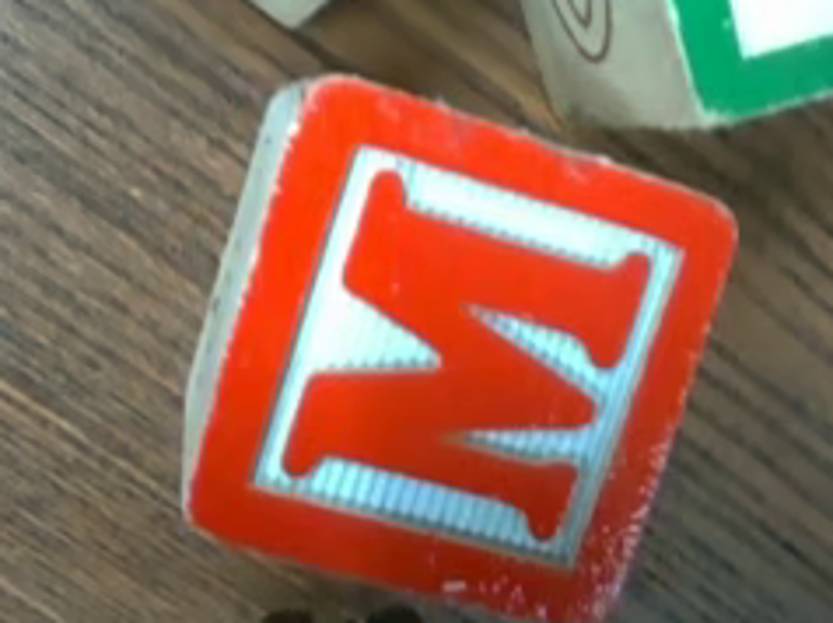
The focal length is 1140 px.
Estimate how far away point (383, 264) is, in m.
0.07
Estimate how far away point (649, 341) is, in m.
0.07
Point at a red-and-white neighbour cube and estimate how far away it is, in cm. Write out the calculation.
Pixel: (467, 292)
Endpoints: (371, 584), (516, 134)
Apparent span = √((516 - 371)² + (584 - 134)²) = 473 px
Actual span ≈ 3.0 cm
Depth = focal length × actual span / apparent span = 1140 × 3.0 / 473 = 7.2 cm
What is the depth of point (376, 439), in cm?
7.2
